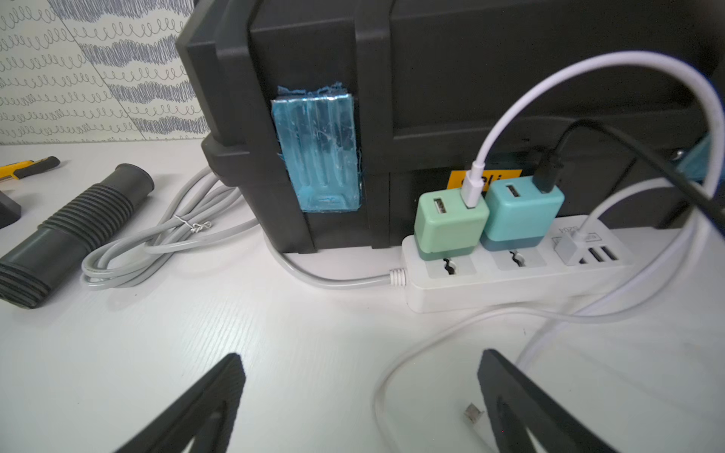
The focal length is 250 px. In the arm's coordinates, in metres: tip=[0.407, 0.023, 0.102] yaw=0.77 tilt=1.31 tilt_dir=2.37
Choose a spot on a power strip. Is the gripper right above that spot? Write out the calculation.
Power strip: at (482, 279)
Where the gripper would land: (371, 428)
Error right in the image ≈ 0.082 m
Error up in the image ≈ 0.074 m
Image right, in the arm's axes = (cos(yaw), sin(yaw)) = (cos(0.77), sin(0.77)) = (0.718, 0.696)
Image up, in the arm's axes = (-sin(yaw), cos(yaw)) = (-0.696, 0.718)
Move = error right × image right + error up × image up = 0.082 × (0.718, 0.696) + 0.074 × (-0.696, 0.718) = (0.007, 0.110) m
New position = tip + move = (0.407, 0.023) + (0.007, 0.110) = (0.414, 0.133) m
Distance to move = √(0.007² + 0.110²) = 0.110 m
Lined up (within 0.02 m)? 0.110 ≥ 0.02, so no
